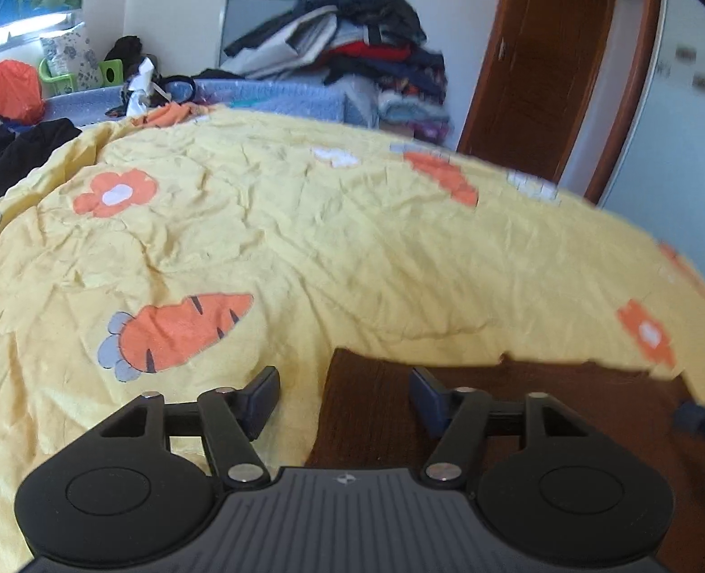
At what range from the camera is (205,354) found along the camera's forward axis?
16.5cm

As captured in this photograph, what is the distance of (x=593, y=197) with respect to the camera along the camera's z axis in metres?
1.20

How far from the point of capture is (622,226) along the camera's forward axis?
47.4cm

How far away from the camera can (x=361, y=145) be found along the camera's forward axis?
0.44 m

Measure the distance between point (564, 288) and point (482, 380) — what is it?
0.594 ft

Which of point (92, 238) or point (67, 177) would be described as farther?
point (67, 177)

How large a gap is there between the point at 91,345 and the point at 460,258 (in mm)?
279

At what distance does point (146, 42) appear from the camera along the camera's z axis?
167.1 centimetres

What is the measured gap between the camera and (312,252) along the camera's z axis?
24.3cm

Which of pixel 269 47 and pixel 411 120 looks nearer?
pixel 269 47

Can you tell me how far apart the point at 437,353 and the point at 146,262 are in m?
0.20

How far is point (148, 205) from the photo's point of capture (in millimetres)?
251

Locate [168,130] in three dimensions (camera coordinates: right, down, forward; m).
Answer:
(-0.253, -0.217, 0.378)

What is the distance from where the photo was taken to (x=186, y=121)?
0.44 meters

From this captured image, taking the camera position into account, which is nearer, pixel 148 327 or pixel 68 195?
pixel 148 327

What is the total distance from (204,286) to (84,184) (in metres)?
0.22

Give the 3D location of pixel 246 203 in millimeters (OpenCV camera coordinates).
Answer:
(-92, -72, 276)

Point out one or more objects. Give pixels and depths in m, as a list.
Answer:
- blue quilted blanket (269, 98): 0.653 m
- quilt (306, 245): 0.247 m
